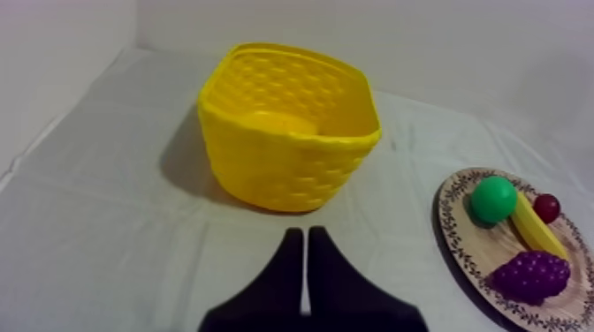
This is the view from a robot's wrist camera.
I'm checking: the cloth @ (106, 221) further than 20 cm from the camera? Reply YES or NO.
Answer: YES
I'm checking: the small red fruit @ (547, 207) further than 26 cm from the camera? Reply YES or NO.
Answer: YES
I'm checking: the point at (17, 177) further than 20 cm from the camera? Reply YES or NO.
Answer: YES
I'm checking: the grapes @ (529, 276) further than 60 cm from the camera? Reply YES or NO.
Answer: NO
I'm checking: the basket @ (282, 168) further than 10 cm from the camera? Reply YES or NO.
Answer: YES
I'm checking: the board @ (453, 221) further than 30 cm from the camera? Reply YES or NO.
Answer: YES
